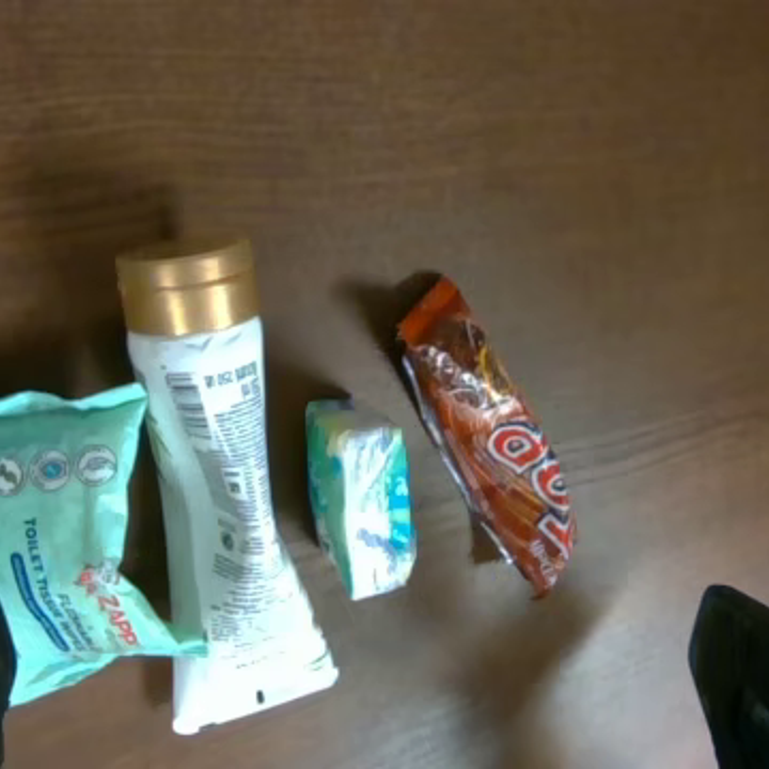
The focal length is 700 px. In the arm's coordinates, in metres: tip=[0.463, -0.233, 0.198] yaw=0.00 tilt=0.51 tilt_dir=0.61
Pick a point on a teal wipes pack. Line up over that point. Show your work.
Teal wipes pack: at (28, 456)
Going straight down, the gripper lands at: (157, 403)
Offset right in the picture ≈ -0.043 m
Offset up in the picture ≈ -0.018 m
Picture right, in the arm's axes = (cos(yaw), sin(yaw)) = (cos(0.00), sin(0.00)) = (1.000, 0.000)
Picture up, in the arm's axes = (-sin(yaw), cos(yaw)) = (0.000, 1.000)
Move = offset right × picture right + offset up × picture up = -0.043 × (1.000, 0.000) + (-0.018) × (0.000, 1.000) = (-0.043, -0.018) m
New position = tip + move = (0.463, -0.233) + (-0.043, -0.018) = (0.420, -0.251) m
Distance to move = √((-0.043)² + (-0.018)²) = 0.047 m
Lined up already (within 0.02 m)? 0.047 ≥ 0.02, so no
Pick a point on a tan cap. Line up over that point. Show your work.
Tan cap: at (186, 278)
Going straight down, the gripper lands at: (157, 403)
Offset right in the picture ≈ 0.010 m
Offset up in the picture ≈ 0.044 m
Picture right, in the arm's axes = (cos(yaw), sin(yaw)) = (cos(0.00), sin(0.00)) = (1.000, 0.000)
Picture up, in the arm's axes = (-sin(yaw), cos(yaw)) = (0.000, 1.000)
Move = offset right × picture right + offset up × picture up = 0.010 × (1.000, 0.000) + 0.044 × (0.000, 1.000) = (0.010, 0.044) m
New position = tip + move = (0.463, -0.233) + (0.010, 0.044) = (0.473, -0.189) m
Distance to move = √(0.010² + 0.044²) = 0.045 m
Lined up already (within 0.02 m)? 0.045 ≥ 0.02, so no
